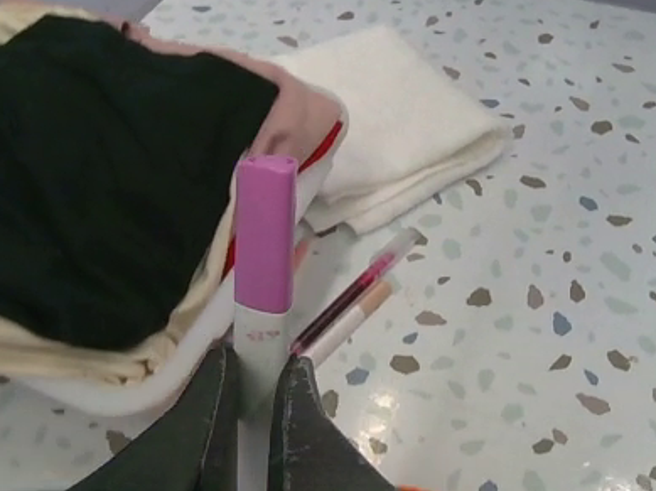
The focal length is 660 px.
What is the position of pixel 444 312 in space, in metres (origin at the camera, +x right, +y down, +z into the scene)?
(0.081, 0.047, 0.463)

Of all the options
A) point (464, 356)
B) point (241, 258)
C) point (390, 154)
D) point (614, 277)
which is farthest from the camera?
point (390, 154)

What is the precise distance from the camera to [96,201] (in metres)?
0.37

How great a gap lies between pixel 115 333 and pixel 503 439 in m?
0.24

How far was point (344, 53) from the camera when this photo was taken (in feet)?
1.96

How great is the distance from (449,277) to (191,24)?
1.337 ft

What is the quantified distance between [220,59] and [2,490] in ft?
0.96

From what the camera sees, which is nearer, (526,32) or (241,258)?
(241,258)

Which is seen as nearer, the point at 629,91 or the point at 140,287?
the point at 140,287

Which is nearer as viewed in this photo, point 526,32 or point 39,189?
point 39,189

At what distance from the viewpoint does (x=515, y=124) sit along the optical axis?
0.59 meters

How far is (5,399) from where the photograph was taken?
1.377ft

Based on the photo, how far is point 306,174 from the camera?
398 millimetres

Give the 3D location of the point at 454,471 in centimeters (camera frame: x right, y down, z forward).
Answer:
(7.5, 13.4, 39.1)

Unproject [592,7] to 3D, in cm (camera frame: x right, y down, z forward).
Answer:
(27.9, -25.1, 70.8)

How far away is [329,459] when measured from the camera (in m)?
0.09

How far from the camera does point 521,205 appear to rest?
527mm

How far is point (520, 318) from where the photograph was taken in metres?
0.46

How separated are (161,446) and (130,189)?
0.30m

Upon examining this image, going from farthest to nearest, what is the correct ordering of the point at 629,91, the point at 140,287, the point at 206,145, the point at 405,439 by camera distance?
the point at 629,91 → the point at 405,439 → the point at 206,145 → the point at 140,287

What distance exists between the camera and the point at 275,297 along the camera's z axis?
13.7 centimetres

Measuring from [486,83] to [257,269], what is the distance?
21.27 inches

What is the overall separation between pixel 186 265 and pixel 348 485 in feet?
0.98
